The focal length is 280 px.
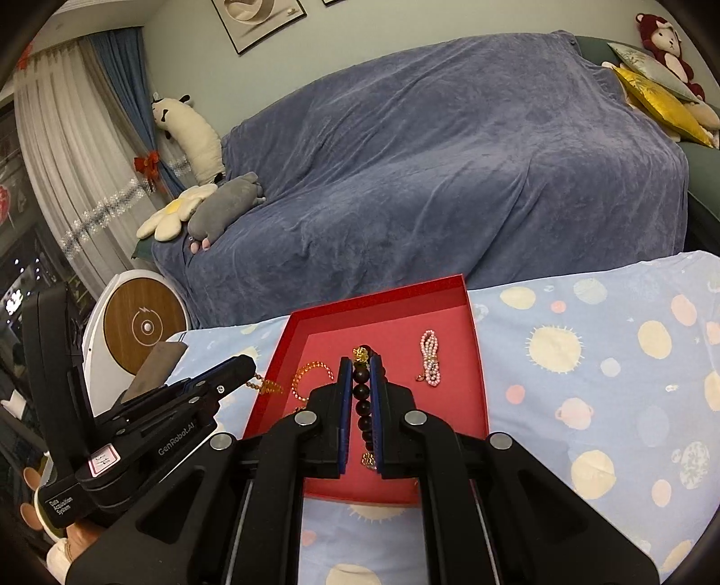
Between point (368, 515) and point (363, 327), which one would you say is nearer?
point (368, 515)

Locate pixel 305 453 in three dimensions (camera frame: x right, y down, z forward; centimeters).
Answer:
(-1.6, 4.7, 7.0)

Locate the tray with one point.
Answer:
[477, 360]

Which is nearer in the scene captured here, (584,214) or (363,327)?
(363,327)

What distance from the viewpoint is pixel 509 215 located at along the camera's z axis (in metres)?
0.641

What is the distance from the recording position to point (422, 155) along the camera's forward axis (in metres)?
0.860

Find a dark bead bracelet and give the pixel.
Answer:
(362, 401)

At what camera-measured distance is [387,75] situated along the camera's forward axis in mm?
935

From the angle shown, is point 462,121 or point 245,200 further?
point 245,200

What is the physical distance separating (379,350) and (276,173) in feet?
4.131

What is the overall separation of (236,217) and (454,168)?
3.169 ft

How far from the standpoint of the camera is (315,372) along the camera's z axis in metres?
0.350

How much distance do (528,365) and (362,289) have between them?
66.7 cm

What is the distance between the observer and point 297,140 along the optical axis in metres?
1.204

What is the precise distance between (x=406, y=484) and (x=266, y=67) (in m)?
1.845

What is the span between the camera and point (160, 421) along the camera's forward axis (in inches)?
3.78

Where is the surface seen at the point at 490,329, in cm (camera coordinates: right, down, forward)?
(15.1, 4.3, 29.5)

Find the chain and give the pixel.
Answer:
(266,386)

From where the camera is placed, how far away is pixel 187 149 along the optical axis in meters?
1.434

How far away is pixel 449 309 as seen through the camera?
1.107ft
